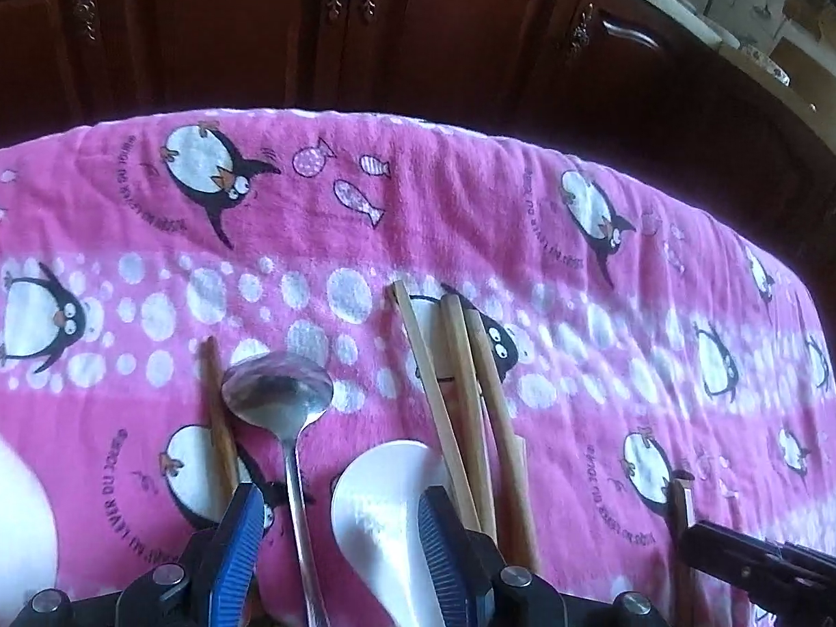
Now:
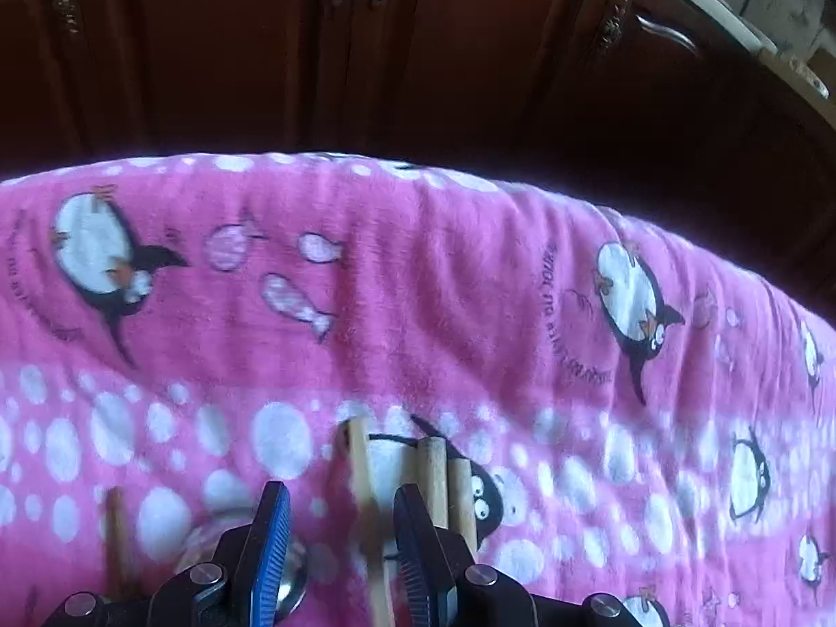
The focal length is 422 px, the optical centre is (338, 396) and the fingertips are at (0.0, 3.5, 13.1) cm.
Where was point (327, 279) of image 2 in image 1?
[378, 186]
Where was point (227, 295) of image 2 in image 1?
[308, 193]
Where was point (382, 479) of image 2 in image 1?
[425, 325]
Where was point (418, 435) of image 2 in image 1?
[447, 297]
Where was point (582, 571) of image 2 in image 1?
[588, 404]
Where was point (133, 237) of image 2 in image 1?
[235, 154]
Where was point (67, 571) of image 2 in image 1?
[160, 410]
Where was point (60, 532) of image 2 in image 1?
[153, 380]
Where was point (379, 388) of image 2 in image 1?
[417, 261]
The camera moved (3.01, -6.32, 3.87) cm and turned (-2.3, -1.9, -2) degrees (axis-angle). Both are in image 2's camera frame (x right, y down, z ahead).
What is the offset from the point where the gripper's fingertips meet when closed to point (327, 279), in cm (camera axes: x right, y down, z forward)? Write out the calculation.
Match in image 1: (378, 186)
Lens distortion: too large to triangulate
Depth by eye ≈ 12.6 cm
Right of the camera = (x − centre x) × depth / focal length = (327 − 338) × 12.6 / 422 = -0.3 cm
Down from the camera = (y − centre y) × depth / focal length = (279 − 396) × 12.6 / 422 = -3.5 cm
From the fingertips = (right, down, depth) − fingertips = (-0.3, -3.5, 12.6) − (0.0, 3.5, 13.1) = (-0.3, -7.0, -0.5) cm
Would closing now pinch that exact spot? no
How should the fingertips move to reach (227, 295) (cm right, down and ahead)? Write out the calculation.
Match in image 1: (308, 193)
Lens distortion: too large to triangulate
Depth by eye ≈ 12.5 cm
Right of the camera ≈ -3.5 cm
Down from the camera ≈ -3.2 cm
From the fingertips = (right, down, depth) − fingertips = (-3.5, -3.2, 12.5) − (0.0, 3.5, 13.1) = (-3.5, -6.7, -0.6) cm
Would closing now pinch that exact spot? no
